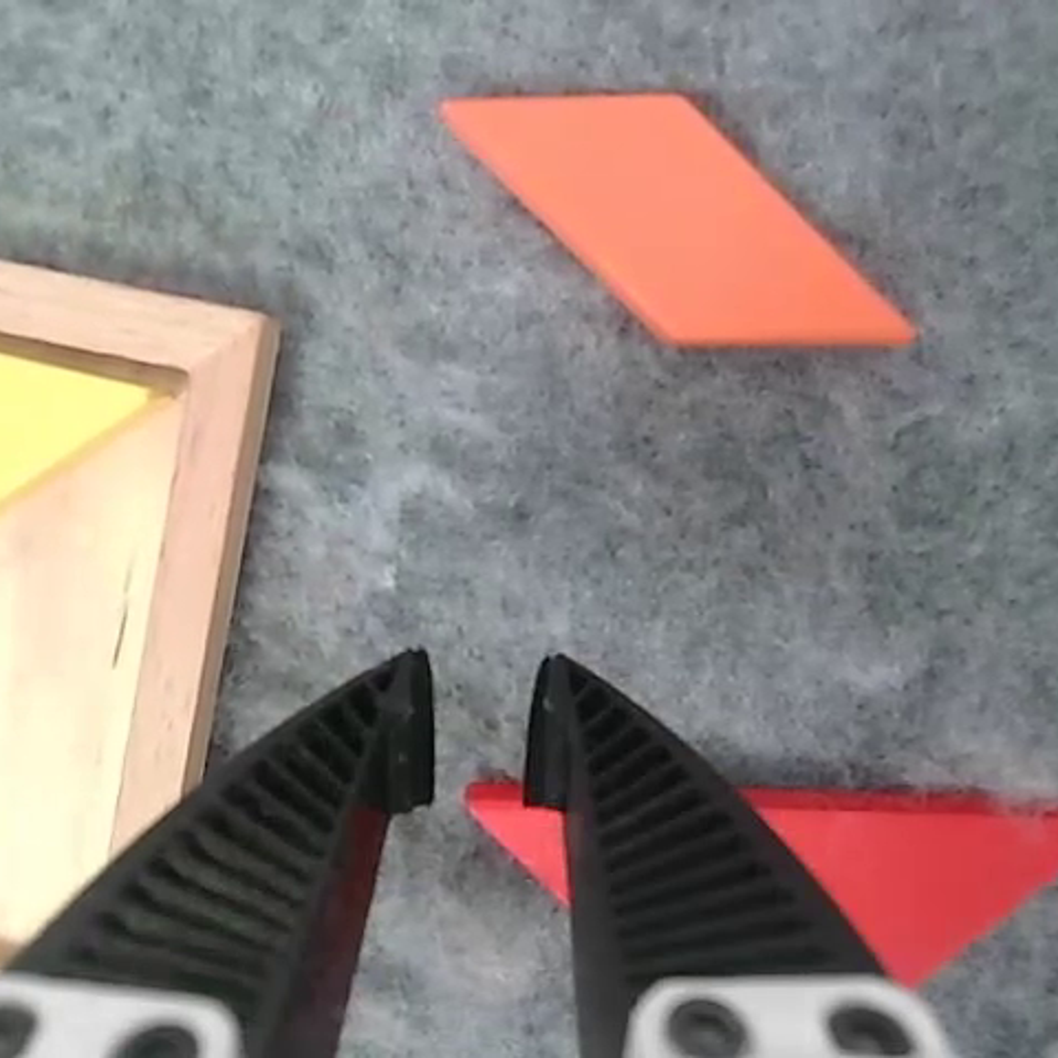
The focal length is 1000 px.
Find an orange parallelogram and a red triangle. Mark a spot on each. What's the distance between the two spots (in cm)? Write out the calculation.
Orange parallelogram: pixel (675, 210), depth ≈ 14.2 cm
Red triangle: pixel (884, 862), depth ≈ 14.9 cm
Offset in the image plane ≈ 10.0 cm
Depth offset = 14.9 − 14.2 = 0.7 cm
Total distance = √(offset in the image plane² + depth offset²) = √(10.0² + 0.7²) = 10.0 cm
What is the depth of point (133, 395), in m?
0.15
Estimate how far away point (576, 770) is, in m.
0.11
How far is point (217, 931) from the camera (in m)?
0.08
